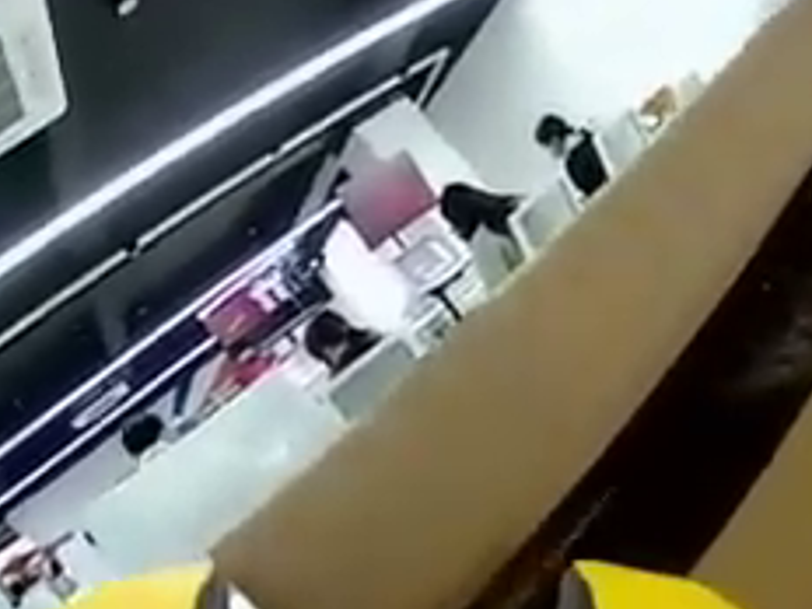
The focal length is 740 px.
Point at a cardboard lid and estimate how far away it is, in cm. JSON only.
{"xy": [383, 540], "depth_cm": 12.3}
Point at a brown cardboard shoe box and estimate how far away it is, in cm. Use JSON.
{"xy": [740, 386], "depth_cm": 19.4}
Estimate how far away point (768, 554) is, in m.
0.14
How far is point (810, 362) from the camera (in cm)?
17.3
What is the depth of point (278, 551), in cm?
12.2
